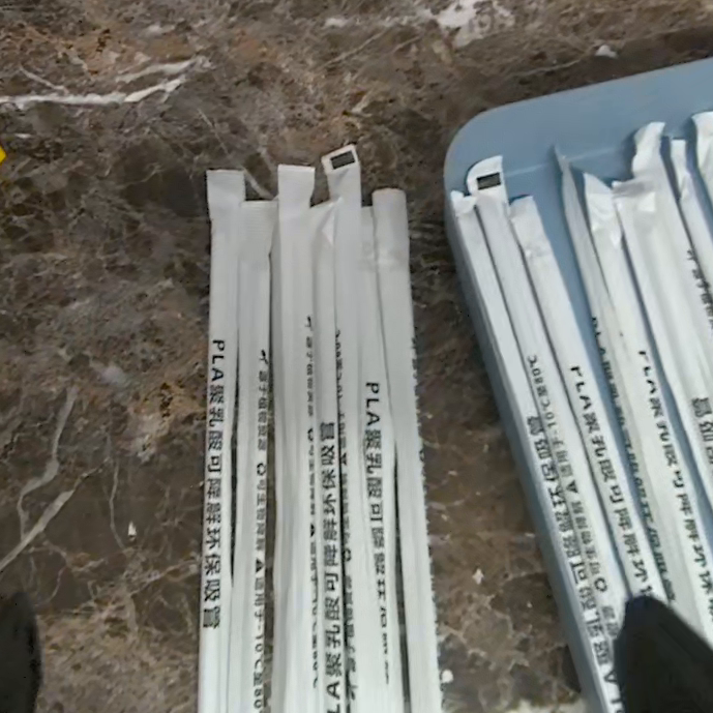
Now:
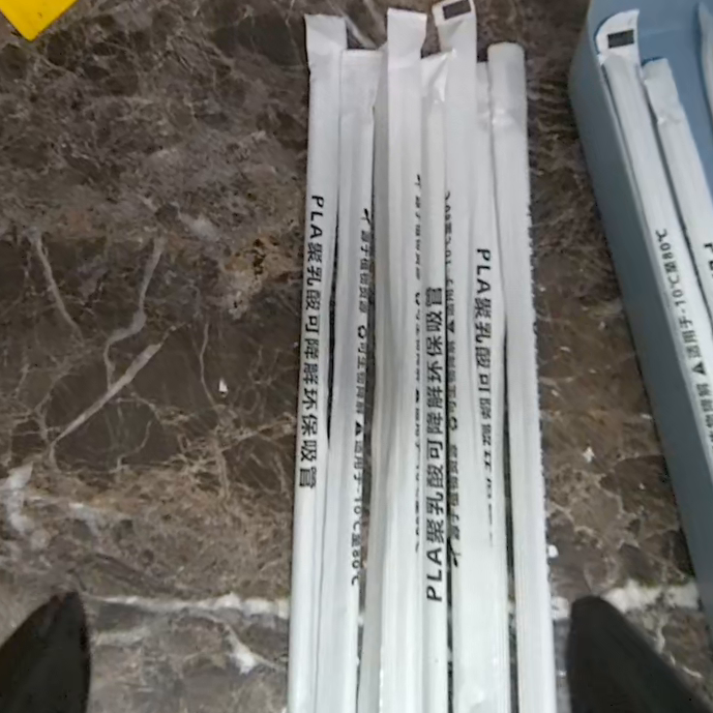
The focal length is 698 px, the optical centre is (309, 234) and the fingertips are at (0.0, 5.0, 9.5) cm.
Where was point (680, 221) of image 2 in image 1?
[550, 347]
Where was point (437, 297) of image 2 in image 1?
[329, 431]
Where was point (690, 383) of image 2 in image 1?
[566, 501]
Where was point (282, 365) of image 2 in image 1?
[188, 505]
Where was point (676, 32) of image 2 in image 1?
[537, 172]
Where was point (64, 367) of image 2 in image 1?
out of view
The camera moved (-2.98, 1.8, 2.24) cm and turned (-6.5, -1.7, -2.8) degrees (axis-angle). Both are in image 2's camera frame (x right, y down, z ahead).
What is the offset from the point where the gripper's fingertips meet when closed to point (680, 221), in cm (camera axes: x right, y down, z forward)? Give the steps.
Match in image 1: (550, 347)
Lens distortion: small
Corrected for the turn = (550, 347) rotated by (6.5, 1.7, 2.8) degrees = (566, 280)
Parallax in x = 566 - 680 = -114 px
Pixels from centre = 566 - 309 = 257 px
Depth = (focal length * move right - pixels from centre * move ahead) / parallax = (698 * (-2.98) - 257 * 2.24) / (-114) = (-2080.04 - 575.68) / (-114) = -2655.72 / (-114) = 23.3 cm
Right of the camera = (x - centre x) * depth / focal length = (680 - 309) * 23.3 / 698 = 12.4 cm
Down from the camera = (y - centre y) * depth / focal length = (221 - 234) * 23.3 / 698 = -0.4 cm
Offset = (right, down, depth) - fingertips = (12.4, -0.4, 23.3) - (0.0, 5.0, 9.5) = (12.4, -5.4, 13.8) cm
Is that point where the fingertips would close? no
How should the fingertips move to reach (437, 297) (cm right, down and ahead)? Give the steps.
Match in image 1: (329, 431)
Lens distortion: small
Corrected for the turn = (329, 431) rotated by (6.5, 1.7, 2.8) degrees = (341, 349)
Parallax in x = 341 - 437 = -96 px
Pixels from centre = 341 - 309 = 32 px
Depth = (focal length * move right - pixels from centre * move ahead) / parallax = (698 * (-2.98) - 32 * 2.24) / (-96) = (-2080.04 - 71.68) / (-96) = -2151.72 / (-96) = 22.4 cm
Right of the camera = (x - centre x) * depth / focal length = (437 - 309) * 22.4 / 698 = 4.1 cm
Down from the camera = (y - centre y) * depth / focal length = (297 - 234) * 22.4 / 698 = 2.0 cm
Offset = (right, down, depth) - fingertips = (4.1, 2.0, 22.4) - (0.0, 5.0, 9.5) = (4.1, -3.0, 12.9) cm
Is that point where the fingertips would close? no
